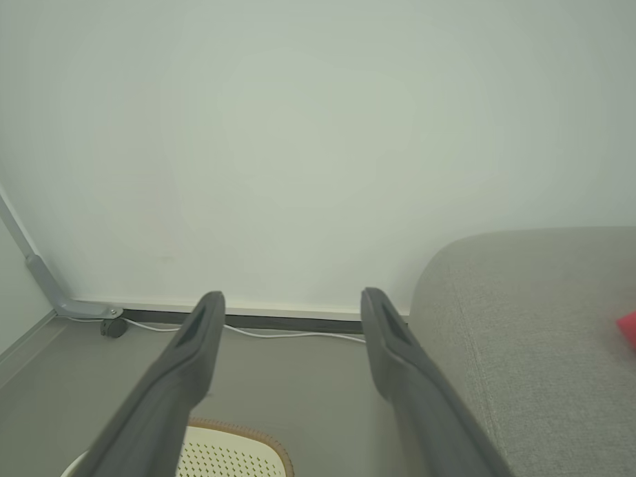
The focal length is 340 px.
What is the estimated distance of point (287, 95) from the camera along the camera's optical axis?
21.88 inches

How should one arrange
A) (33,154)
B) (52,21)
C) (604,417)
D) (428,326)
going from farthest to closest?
(33,154) > (52,21) > (428,326) > (604,417)

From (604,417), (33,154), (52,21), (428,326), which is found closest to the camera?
(604,417)

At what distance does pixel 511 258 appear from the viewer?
1.394 ft

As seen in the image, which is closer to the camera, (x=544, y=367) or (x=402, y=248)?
(x=544, y=367)

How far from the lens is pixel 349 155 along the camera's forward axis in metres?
0.60

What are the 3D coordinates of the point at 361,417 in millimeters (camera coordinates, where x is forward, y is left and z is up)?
(614, -76, -319)

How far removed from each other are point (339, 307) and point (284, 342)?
151mm

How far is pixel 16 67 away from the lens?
1.893ft

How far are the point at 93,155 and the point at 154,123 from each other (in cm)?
16.8

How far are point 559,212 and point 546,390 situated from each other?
1.429ft

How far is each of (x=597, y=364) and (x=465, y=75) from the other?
0.41 meters

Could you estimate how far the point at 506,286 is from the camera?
1.249 ft

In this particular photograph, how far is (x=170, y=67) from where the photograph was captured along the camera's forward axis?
0.55 meters

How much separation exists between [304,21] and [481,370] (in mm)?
496

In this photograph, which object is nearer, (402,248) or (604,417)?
(604,417)

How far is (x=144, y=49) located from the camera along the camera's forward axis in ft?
1.77

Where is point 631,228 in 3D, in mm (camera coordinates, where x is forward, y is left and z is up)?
(463, -400, 13)

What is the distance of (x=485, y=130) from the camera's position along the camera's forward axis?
1.797ft

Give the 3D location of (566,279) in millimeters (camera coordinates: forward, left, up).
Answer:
(369, -253, -42)

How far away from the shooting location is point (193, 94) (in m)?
0.57

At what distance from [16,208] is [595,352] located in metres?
1.07

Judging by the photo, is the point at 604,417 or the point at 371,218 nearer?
the point at 604,417
